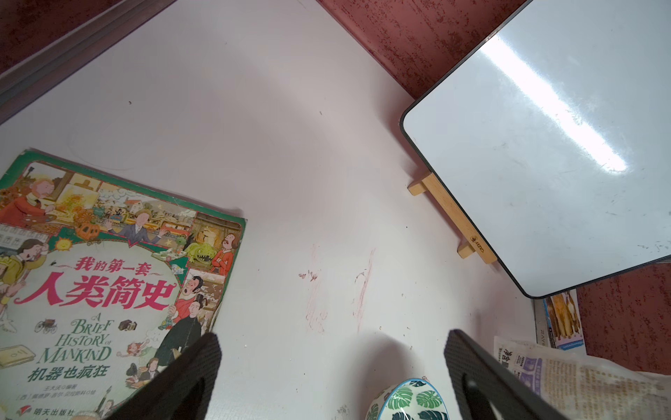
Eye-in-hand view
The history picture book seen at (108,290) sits 22.0 cm from the gripper's fingertips.
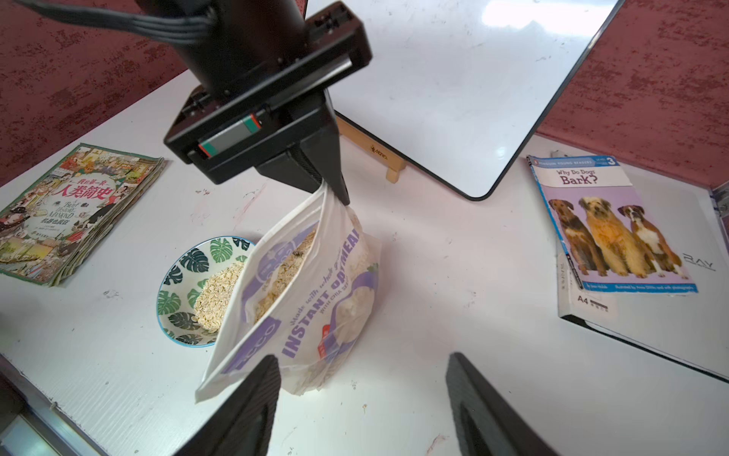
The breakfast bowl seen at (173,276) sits 30.4 cm from the gripper's fingertips.
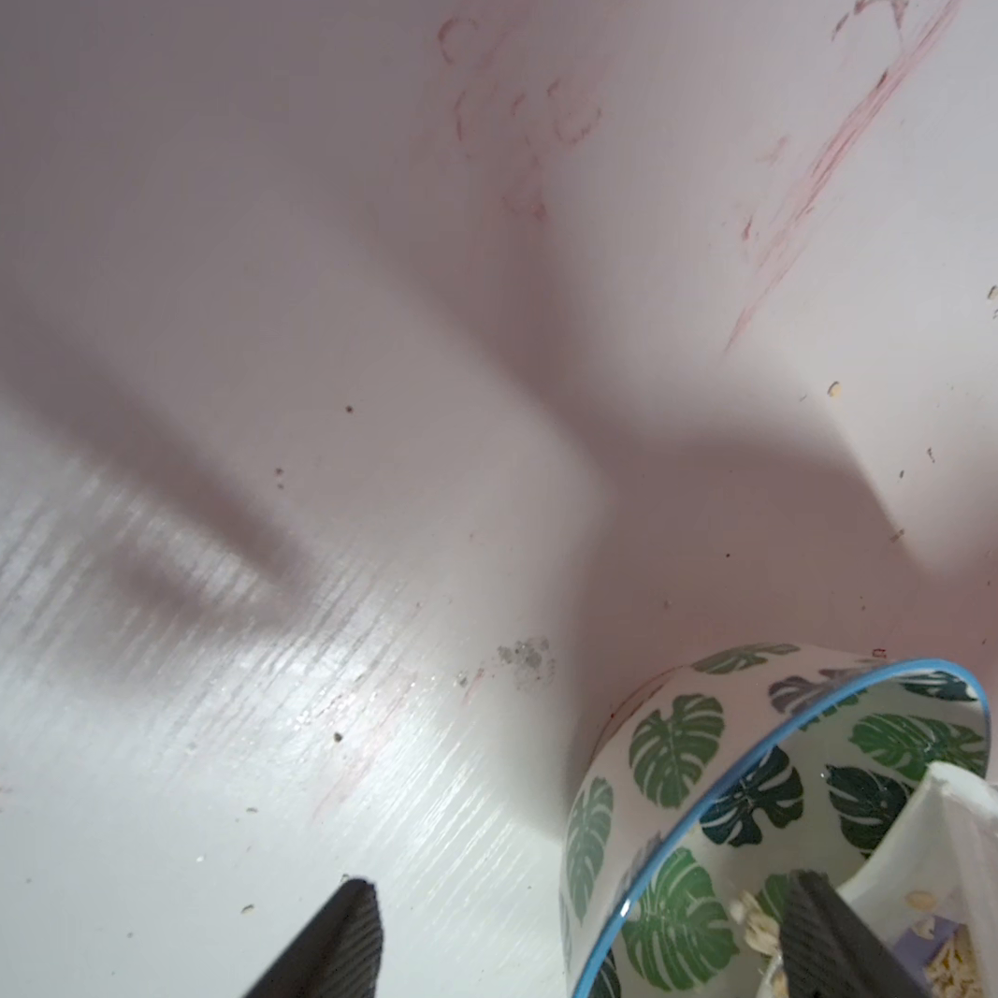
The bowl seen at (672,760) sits 3.3 cm from the gripper's fingertips.
